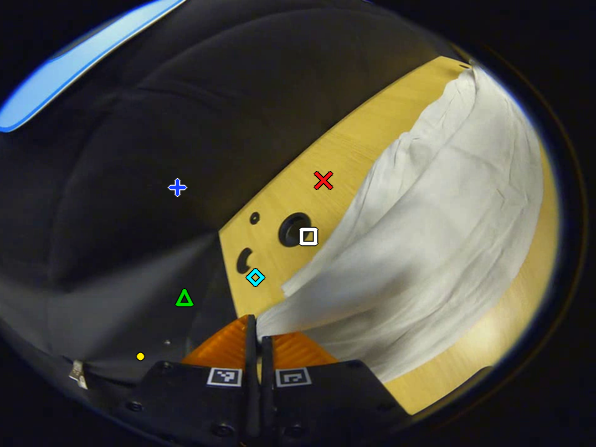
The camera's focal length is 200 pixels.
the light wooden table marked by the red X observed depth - 11.8 in
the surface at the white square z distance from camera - 10.7 in
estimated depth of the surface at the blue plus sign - 8.5 in
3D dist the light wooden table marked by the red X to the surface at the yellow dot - 20.5 in
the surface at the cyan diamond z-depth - 11.4 in
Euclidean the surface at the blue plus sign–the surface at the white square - 7.6 in
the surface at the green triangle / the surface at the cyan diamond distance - 6.2 in
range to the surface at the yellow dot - 8.4 in
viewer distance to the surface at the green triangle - 11.9 in
